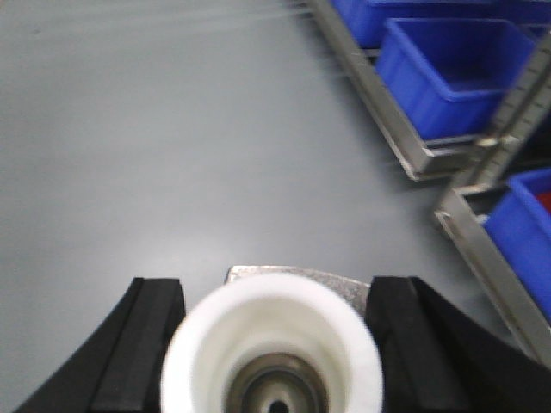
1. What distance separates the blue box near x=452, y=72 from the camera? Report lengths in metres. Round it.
Roughly 1.81 m.
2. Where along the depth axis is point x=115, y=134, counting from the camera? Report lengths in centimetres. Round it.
Roughly 141 cm.
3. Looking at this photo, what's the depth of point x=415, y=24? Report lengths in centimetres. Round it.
Roughly 164 cm.
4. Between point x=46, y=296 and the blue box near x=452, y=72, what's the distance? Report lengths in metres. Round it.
Roughly 1.73 m.
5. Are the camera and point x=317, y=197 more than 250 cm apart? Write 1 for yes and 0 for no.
0
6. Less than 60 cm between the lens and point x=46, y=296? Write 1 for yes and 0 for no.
0
